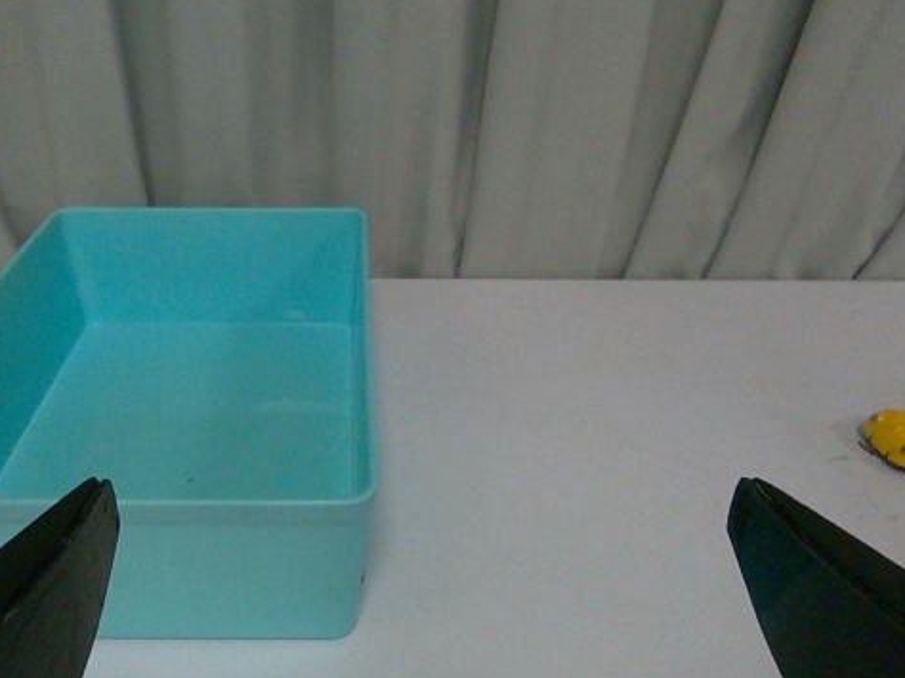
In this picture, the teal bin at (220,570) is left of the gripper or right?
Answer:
Left.
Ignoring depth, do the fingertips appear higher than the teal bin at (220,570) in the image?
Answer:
Yes.
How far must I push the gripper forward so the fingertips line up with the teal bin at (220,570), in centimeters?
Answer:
15.6 cm.
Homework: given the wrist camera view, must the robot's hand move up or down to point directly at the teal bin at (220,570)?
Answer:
Down.
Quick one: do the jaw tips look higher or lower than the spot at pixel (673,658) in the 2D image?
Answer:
Higher.
